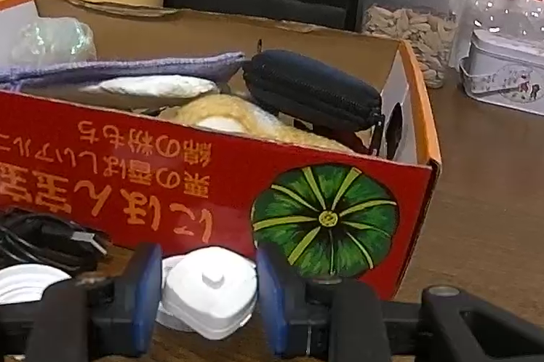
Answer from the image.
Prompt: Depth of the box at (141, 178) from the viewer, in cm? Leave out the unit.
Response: 22.6

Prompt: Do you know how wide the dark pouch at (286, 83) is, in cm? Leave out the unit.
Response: 2.9

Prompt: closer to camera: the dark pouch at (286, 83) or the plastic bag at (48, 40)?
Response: dark pouch

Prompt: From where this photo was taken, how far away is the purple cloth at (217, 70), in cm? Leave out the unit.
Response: 27.2

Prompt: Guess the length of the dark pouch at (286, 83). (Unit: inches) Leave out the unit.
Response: 2.8

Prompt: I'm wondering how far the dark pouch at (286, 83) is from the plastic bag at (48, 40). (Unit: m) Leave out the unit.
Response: 0.224

